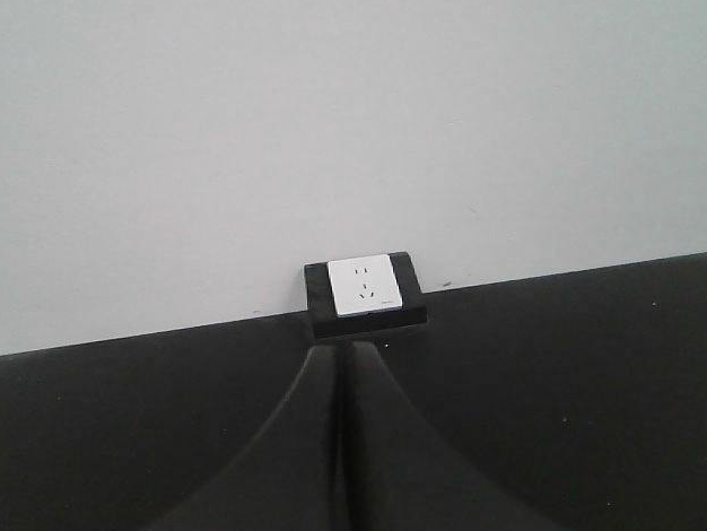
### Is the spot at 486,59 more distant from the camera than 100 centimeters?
nope

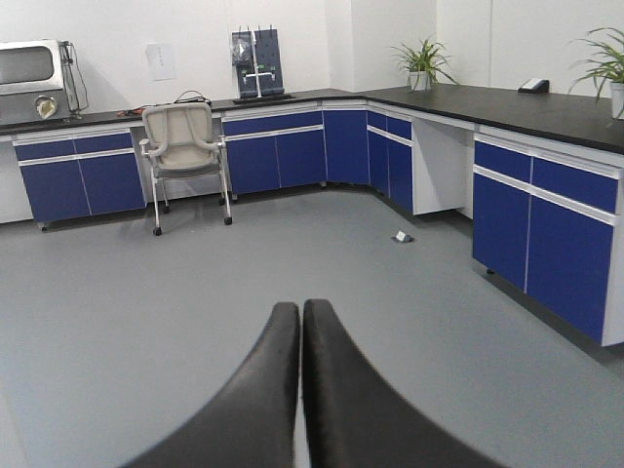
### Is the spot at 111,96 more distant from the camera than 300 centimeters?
yep

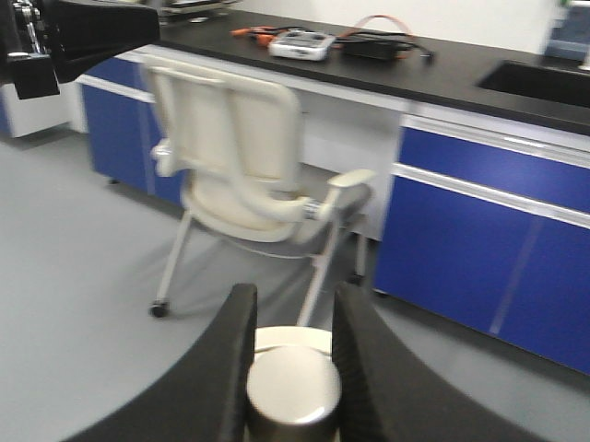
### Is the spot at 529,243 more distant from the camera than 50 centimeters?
yep

